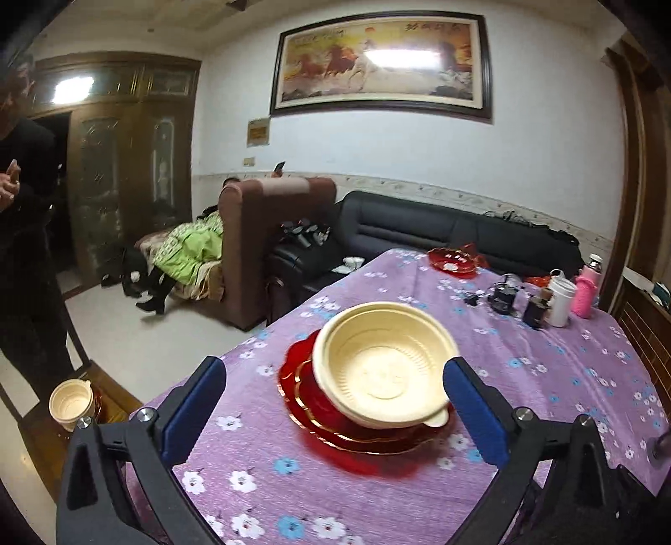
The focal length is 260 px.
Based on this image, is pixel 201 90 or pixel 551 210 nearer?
pixel 551 210

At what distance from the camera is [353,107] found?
5.675 feet

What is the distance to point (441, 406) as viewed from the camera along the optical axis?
0.652 ft

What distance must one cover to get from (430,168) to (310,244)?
3.421 ft

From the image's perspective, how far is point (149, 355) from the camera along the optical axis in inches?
49.52

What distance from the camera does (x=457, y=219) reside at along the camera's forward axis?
4.966 ft

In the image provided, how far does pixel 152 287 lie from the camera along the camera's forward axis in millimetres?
1579

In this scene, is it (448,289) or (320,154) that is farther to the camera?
(320,154)

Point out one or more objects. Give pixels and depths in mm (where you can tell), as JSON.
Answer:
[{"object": "purple flowered cloth", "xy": [545, 377], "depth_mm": 314}, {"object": "cream plastic bowl", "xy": [386, 369], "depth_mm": 283}, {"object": "pink bottle", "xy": [587, 294]}, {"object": "white cup", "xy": [560, 302]}, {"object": "person", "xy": [25, 210]}]

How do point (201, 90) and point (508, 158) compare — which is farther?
point (201, 90)

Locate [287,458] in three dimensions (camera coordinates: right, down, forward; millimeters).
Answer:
(-47, 173, 208)

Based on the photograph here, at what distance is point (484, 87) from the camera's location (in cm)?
120.8

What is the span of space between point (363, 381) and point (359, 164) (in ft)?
6.368

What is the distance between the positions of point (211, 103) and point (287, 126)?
53.10 inches

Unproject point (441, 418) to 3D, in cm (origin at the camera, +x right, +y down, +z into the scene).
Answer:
(9.6, 12.2, 19.4)

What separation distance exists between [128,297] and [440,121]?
295.1 cm

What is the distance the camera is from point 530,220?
1422 millimetres

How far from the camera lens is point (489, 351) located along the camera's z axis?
388 mm
